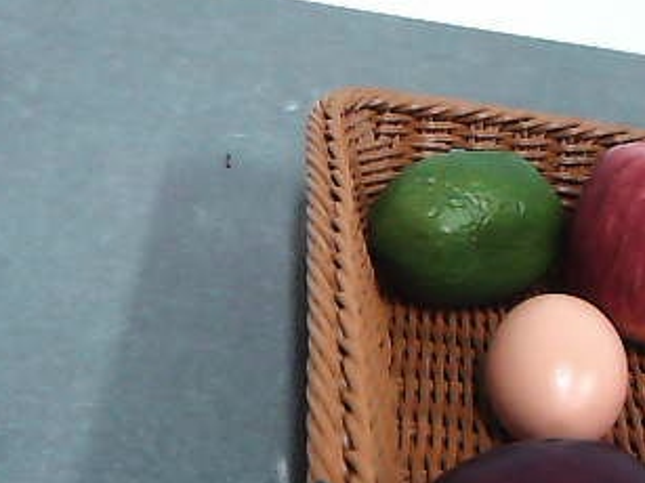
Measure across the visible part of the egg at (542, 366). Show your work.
Physical span ≈ 4.2 cm
Edge pixels: (486, 366), (627, 366)
Span in the image = 627 − 486 = 141 px
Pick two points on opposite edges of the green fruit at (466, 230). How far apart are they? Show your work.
Physical span ≈ 5.5 cm
Edge pixels: (466, 152), (466, 303)
Span in the image = 303 − 152 = 151 px
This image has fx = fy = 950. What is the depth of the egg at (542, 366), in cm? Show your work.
Distance from the camera = focal length × physical span / span in the image = 950 × 4.2 / 141 = 28.3 cm
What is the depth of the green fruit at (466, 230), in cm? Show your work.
Distance from the camera = focal length × physical span / span in the image = 950 × 5.5 / 151 = 34.6 cm
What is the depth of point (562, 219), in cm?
35.9
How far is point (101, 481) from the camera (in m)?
0.280
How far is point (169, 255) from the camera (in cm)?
38.7
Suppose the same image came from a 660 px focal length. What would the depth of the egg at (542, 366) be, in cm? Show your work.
Distance from the camera = focal length × physical span / span in the image = 660 × 4.2 / 141 = 19.7 cm
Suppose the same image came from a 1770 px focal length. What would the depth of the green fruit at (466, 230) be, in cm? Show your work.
Distance from the camera = focal length × physical span / span in the image = 1770 × 5.5 / 151 = 64.5 cm
